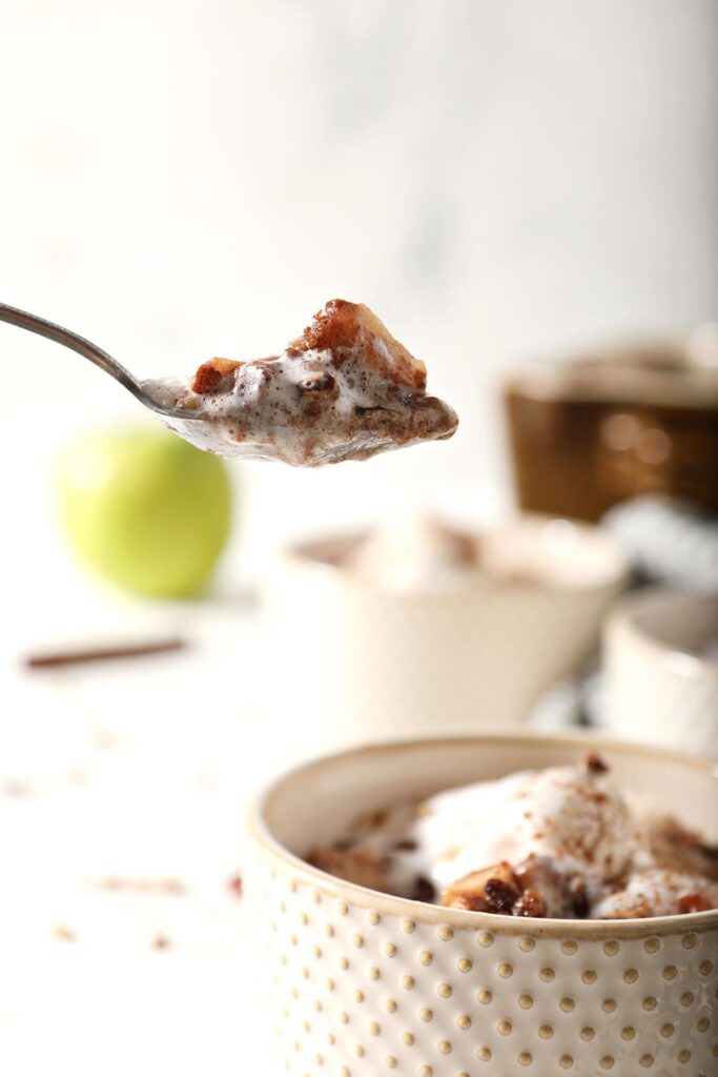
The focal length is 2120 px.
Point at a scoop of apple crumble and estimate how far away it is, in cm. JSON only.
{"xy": [313, 397], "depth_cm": 45.0}
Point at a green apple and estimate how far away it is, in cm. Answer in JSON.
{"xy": [145, 508], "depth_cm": 86.8}
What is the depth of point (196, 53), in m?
1.167
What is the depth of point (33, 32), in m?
1.090
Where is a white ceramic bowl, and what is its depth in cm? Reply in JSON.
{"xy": [432, 636], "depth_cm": 65.4}
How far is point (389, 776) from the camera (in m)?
0.516
